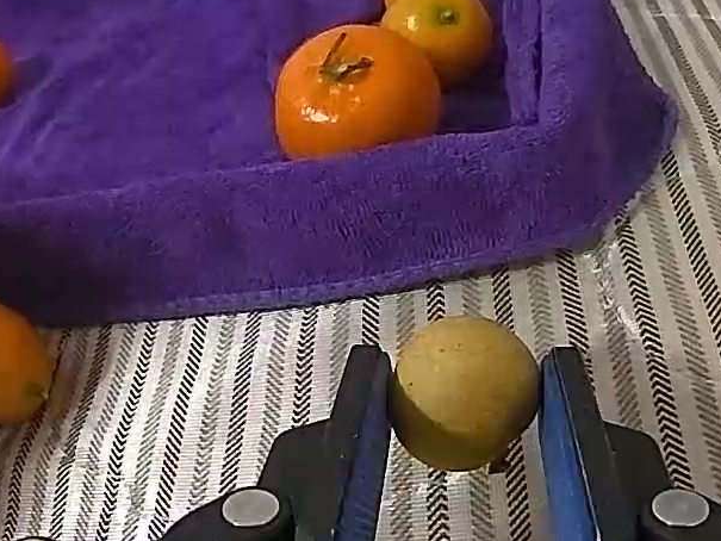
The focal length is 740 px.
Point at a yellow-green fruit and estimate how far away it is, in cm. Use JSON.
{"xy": [466, 373], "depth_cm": 11.0}
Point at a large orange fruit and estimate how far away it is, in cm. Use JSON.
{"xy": [354, 88], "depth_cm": 17.2}
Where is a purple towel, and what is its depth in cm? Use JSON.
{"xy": [155, 7], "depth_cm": 32.1}
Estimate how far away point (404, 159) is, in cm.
15.7
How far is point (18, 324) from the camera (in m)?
0.16
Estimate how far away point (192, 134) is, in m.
0.24
